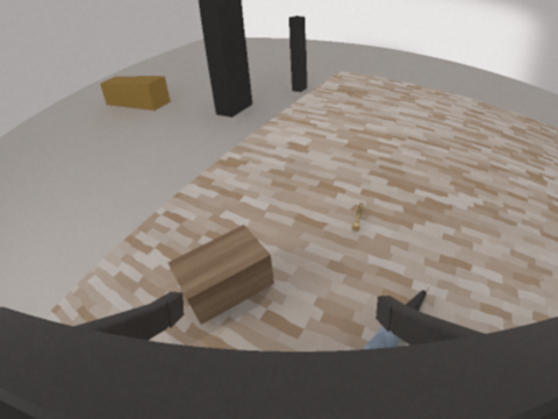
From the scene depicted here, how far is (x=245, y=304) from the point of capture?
0.20 meters

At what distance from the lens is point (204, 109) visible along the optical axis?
222.6 cm

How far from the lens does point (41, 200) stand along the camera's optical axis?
149.8 centimetres

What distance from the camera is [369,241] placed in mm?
235

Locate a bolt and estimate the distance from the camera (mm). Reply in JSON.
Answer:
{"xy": [356, 224], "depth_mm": 242}

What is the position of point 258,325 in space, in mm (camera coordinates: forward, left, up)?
(187, 13, -75)

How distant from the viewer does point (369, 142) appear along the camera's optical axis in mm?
353

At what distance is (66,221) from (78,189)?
0.30 meters

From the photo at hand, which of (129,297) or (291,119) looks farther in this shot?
(291,119)

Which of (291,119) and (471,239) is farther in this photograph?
(291,119)

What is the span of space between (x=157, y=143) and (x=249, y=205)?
1.81 meters

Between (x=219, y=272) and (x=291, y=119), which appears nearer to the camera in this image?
(x=219, y=272)

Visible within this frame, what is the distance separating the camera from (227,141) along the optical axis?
179.5cm

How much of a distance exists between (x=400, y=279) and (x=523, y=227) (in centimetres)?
15.5

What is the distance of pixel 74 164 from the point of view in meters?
1.79

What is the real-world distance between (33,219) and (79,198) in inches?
13.21

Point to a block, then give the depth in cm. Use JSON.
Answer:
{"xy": [223, 272], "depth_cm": 18.1}

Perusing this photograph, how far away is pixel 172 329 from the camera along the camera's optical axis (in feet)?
0.61

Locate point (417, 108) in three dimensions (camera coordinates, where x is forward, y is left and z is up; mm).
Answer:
(432, -220, 160)
